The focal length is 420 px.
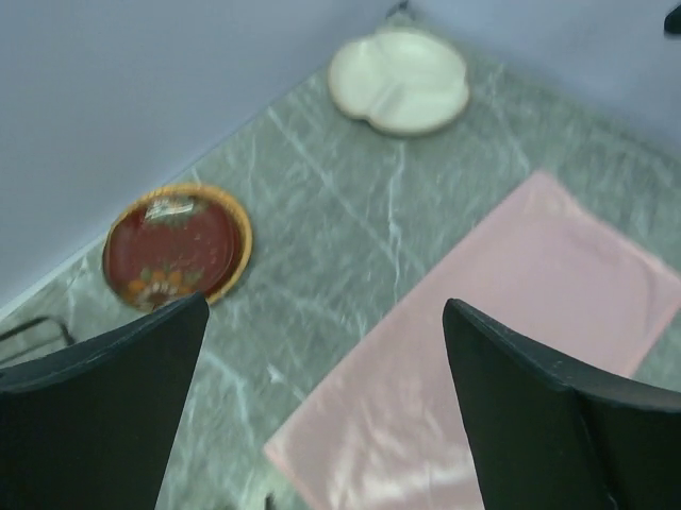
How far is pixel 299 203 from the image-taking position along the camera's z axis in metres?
0.55

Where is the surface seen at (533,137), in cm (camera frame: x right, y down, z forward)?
(28.7, -17.7, 61.0)

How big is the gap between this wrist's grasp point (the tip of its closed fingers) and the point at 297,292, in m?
0.35

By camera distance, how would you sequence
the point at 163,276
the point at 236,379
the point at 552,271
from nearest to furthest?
1. the point at 236,379
2. the point at 163,276
3. the point at 552,271

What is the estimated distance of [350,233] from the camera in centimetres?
53.5

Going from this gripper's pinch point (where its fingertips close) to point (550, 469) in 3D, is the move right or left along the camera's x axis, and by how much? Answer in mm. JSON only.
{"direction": "right", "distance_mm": 44}

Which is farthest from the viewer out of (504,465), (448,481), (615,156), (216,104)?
(615,156)

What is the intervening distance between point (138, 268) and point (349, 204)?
27.0cm

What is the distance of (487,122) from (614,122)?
0.638 feet

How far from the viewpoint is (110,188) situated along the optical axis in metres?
0.50

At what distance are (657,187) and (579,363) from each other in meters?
0.63

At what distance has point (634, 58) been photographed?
58.9 cm

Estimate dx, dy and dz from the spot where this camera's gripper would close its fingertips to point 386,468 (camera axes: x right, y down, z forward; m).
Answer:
(0.054, 0.194, 0.266)

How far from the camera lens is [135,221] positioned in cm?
50.3

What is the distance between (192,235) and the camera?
50.7 centimetres

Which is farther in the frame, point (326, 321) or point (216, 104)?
point (216, 104)

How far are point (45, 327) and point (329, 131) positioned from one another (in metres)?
0.44

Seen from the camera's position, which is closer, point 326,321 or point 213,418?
point 213,418

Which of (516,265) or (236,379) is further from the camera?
(516,265)

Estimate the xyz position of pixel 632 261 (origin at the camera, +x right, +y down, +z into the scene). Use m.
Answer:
(0.370, 0.005, 0.520)

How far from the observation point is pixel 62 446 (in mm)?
74

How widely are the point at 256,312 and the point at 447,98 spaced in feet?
1.34

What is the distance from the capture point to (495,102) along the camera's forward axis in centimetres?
64.1

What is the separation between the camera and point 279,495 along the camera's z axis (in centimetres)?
40.4

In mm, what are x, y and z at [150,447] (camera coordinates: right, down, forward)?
(-49, 50, 108)

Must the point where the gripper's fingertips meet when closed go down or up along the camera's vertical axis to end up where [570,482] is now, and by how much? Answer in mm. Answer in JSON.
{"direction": "down", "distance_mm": 20}

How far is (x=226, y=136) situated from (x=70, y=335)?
1.080 ft
